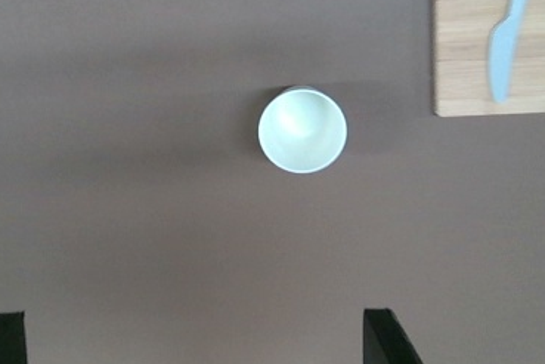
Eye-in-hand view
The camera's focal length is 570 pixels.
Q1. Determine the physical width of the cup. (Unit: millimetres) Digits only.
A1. 82

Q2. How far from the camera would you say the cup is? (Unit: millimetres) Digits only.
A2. 566

